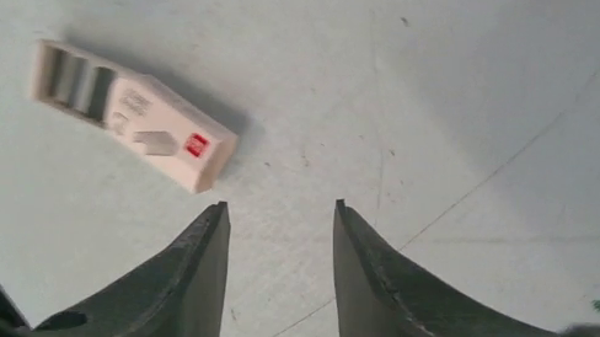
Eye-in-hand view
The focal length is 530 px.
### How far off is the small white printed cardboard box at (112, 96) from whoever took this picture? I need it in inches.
approximately 9.4 in

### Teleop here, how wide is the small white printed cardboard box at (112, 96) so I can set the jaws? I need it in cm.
approximately 3.2 cm

